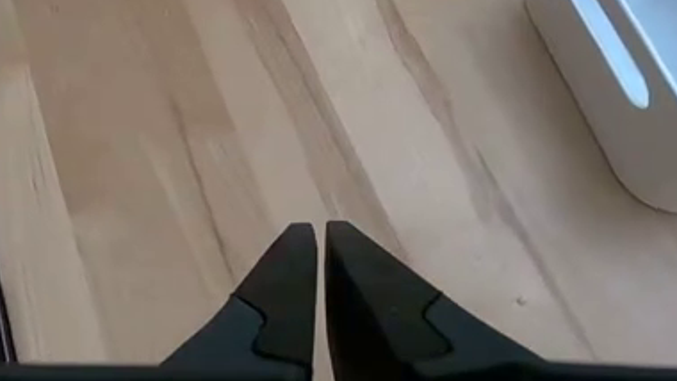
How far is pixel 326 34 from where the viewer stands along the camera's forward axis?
0.278m

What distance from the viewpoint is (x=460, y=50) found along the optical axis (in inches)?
10.59

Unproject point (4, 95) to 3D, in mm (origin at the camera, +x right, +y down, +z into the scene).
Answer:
(-183, -52, 293)

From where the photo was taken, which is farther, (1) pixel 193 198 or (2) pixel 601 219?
(1) pixel 193 198

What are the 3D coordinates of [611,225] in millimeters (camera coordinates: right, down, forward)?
(107, 13, 246)

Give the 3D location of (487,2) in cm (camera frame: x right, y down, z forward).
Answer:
(6.8, -8.7, 27.3)

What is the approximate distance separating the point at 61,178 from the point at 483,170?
20.2 cm

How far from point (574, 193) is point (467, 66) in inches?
2.76

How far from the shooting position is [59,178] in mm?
278

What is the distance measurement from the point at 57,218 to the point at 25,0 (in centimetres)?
13.4

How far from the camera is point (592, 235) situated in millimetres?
246

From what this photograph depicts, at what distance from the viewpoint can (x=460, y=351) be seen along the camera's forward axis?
64 mm

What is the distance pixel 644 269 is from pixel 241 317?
0.215 m

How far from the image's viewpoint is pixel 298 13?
0.283 m

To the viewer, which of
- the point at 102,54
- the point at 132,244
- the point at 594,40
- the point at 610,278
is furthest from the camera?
the point at 102,54

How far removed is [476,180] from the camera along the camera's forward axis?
255 millimetres

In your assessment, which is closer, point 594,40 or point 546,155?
point 594,40

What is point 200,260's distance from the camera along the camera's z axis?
0.260 m

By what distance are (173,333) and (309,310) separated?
0.202m

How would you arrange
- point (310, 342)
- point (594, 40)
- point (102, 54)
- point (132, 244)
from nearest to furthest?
point (310, 342) < point (594, 40) < point (132, 244) < point (102, 54)

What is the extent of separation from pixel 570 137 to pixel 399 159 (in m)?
0.071

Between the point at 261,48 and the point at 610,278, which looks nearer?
the point at 610,278

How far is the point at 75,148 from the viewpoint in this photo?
28.1cm
